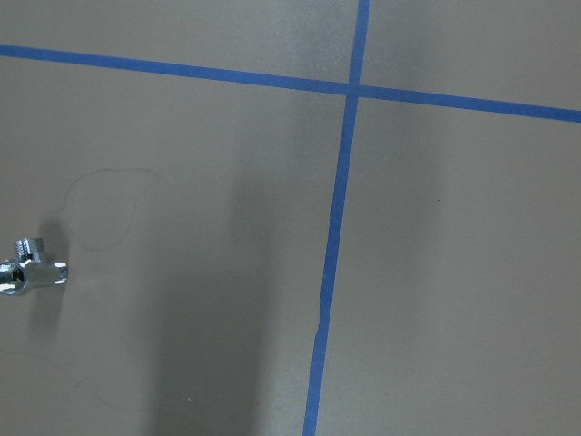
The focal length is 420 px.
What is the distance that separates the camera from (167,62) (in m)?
0.363

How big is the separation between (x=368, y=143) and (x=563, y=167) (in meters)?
0.162

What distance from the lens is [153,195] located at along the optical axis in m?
0.354

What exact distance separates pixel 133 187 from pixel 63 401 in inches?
7.31

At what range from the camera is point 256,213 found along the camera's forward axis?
13.78 inches

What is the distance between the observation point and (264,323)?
343mm

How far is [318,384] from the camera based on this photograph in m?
0.338

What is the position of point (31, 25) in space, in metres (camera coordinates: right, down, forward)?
(-0.229, -0.169, 0.369)

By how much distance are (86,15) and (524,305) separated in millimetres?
445

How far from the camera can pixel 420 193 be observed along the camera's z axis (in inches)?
13.66

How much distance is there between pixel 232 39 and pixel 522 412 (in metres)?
0.389

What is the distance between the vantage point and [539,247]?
0.341 meters

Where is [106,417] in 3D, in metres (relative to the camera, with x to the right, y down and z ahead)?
(-0.150, 0.164, 0.341)

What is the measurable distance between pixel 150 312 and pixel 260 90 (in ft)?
0.683

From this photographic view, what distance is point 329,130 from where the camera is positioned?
1.159 ft

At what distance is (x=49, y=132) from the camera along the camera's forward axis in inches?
14.20

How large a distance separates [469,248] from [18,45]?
42.6cm

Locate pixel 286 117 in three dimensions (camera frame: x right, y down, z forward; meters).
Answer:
(-0.004, -0.084, 0.355)
